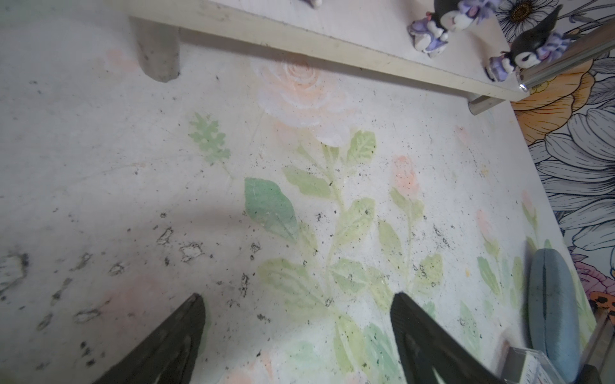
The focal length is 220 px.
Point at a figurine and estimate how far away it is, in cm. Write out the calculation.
Location: (541, 44)
Opposite edges: (520, 34), (540, 62)
Size in pixels = √((540 − 520)² + (62 − 34)²) = 34 px
Actual size ≈ 3.4 cm
Distance = focal length × actual size ÷ size in pixels = 220 × 3.4 ÷ 34 = 22.0 cm
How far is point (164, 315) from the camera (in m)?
0.11
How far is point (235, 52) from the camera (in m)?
0.17
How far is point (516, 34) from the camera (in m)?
0.55
